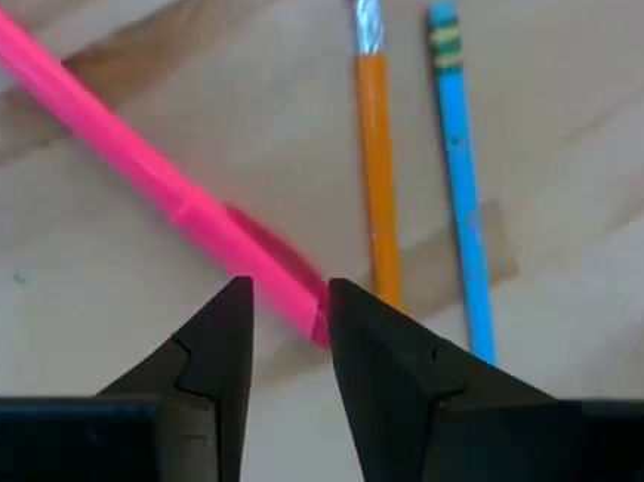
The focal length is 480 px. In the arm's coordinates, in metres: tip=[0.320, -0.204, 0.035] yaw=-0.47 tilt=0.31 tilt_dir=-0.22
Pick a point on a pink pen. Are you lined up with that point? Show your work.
Pink pen: pixel (119, 158)
Spot straight below the gripper: (267, 269)
Gap right in the image ≈ -0.036 m
Gap up in the image ≈ 0.031 m
Image right, in the arm's axes = (cos(yaw), sin(yaw)) = (cos(-0.47), sin(-0.47)) = (0.892, -0.453)
Image up, in the arm's axes = (-sin(yaw), cos(yaw)) = (0.453, 0.892)
Move = gap right × image right + gap up × image up = -0.036 × (0.892, -0.453) + 0.031 × (0.453, 0.892) = (-0.018, 0.044) m
Goal = tip + move = (0.320, -0.204) + (-0.018, 0.044) = (0.302, -0.160) m
Length of the move = √((-0.018)² + 0.044²) = 0.048 m
Lined up (within 0.02 m)? 0.048 ≥ 0.02, so no
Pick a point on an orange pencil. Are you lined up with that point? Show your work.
Orange pencil: pixel (372, 172)
Spot straight below the gripper: (267, 269)
Gap right in the image ≈ 0.034 m
Gap up in the image ≈ 0.024 m
Image right, in the arm's axes = (cos(yaw), sin(yaw)) = (cos(-0.47), sin(-0.47)) = (0.892, -0.453)
Image up, in the arm's axes = (-sin(yaw), cos(yaw)) = (0.453, 0.892)
Move = gap right × image right + gap up × image up = 0.034 × (0.892, -0.453) + 0.024 × (0.453, 0.892) = (0.041, 0.006) m
Goal = tip + move = (0.320, -0.204) + (0.041, 0.006) = (0.361, -0.198) m
Length of the move = √(0.041² + 0.006²) = 0.041 m
Lined up (within 0.02 m)? 0.041 ≥ 0.02, so no
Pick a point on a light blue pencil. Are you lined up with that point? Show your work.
Light blue pencil: pixel (458, 188)
Spot straight below the gripper: (267, 269)
Gap right in the image ≈ 0.062 m
Gap up in the image ≈ 0.018 m
Image right, in the arm's axes = (cos(yaw), sin(yaw)) = (cos(-0.47), sin(-0.47)) = (0.892, -0.453)
Image up, in the arm's axes = (-sin(yaw), cos(yaw)) = (0.453, 0.892)
Move = gap right × image right + gap up × image up = 0.062 × (0.892, -0.453) + 0.018 × (0.453, 0.892) = (0.063, -0.012) m
Goal = tip + move = (0.320, -0.204) + (0.063, -0.012) = (0.383, -0.216) m
Length of the move = √(0.063² + (-0.012)²) = 0.064 m
Lined up (within 0.02 m)? 0.064 ≥ 0.02, so no
